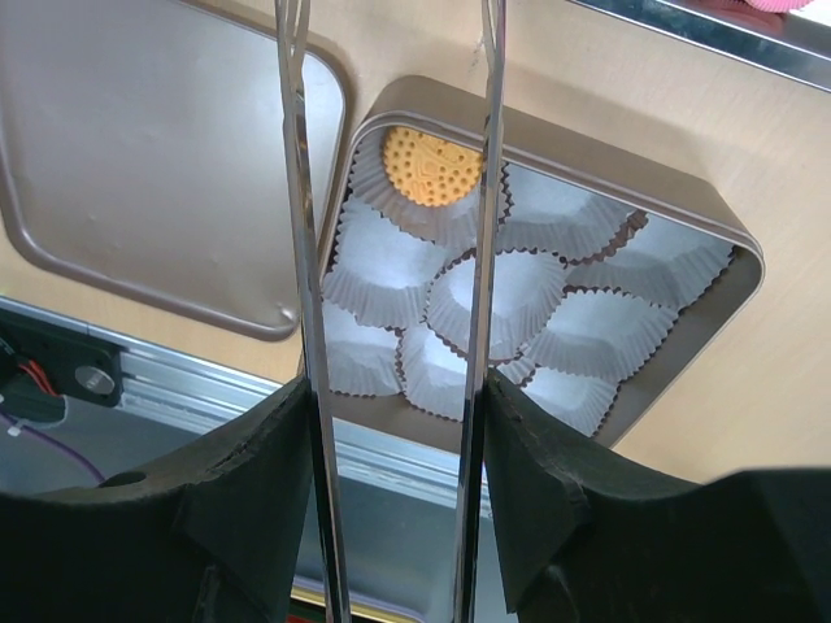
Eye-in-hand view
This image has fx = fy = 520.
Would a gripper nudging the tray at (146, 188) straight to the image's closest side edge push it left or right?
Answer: Left.
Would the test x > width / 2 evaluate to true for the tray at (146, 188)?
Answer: No.
